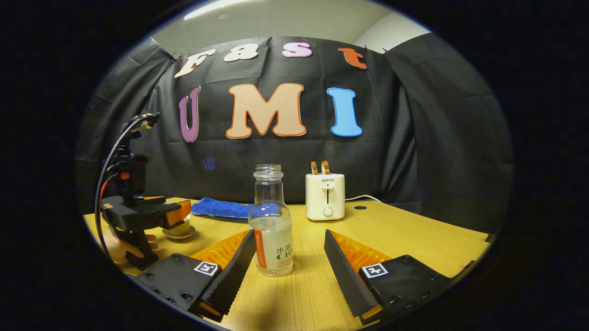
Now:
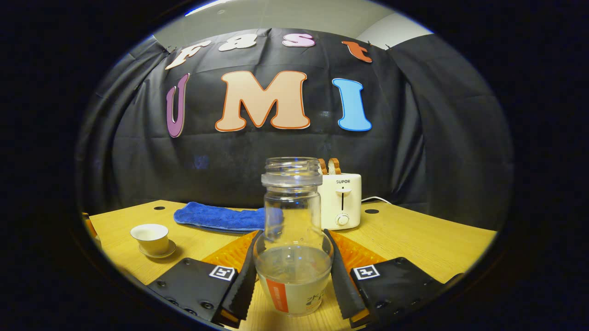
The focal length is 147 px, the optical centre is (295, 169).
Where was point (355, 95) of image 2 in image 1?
[348, 103]
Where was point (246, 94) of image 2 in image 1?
[251, 106]
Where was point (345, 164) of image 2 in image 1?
[338, 166]
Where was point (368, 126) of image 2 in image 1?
[359, 131]
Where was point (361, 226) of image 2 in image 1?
[346, 219]
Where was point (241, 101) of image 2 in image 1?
[247, 112]
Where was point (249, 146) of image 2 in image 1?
[255, 151]
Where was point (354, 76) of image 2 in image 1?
[348, 84]
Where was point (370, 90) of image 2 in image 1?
[362, 97]
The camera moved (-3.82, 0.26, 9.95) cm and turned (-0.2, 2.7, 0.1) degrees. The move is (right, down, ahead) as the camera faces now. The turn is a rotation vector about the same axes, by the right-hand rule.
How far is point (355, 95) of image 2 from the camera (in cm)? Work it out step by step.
Match in image 1: (348, 103)
Lens distortion: too large to triangulate
Estimated depth ≈ 56.2 cm
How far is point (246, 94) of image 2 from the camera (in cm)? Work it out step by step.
Match in image 1: (251, 106)
Lens distortion: too large to triangulate
Estimated depth ≈ 51.1 cm
